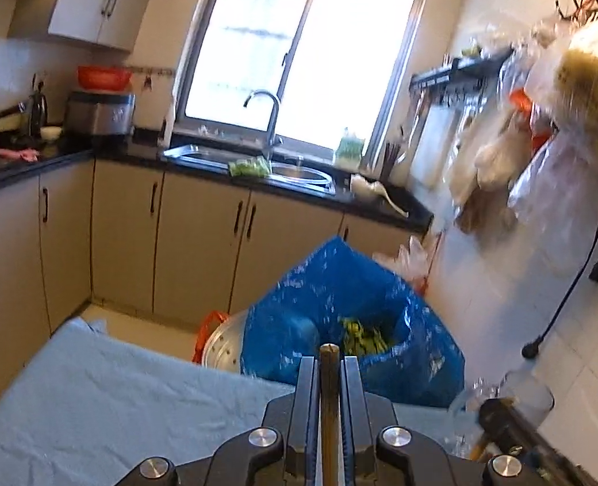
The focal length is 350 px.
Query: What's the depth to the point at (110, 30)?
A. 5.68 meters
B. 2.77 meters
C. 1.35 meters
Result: C. 1.35 meters
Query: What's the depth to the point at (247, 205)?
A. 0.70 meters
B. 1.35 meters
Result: B. 1.35 meters
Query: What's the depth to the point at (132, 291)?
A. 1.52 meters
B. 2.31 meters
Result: A. 1.52 meters
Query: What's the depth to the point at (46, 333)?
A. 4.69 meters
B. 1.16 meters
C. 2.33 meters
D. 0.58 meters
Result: B. 1.16 meters
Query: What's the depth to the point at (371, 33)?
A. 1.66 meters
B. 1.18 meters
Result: A. 1.66 meters
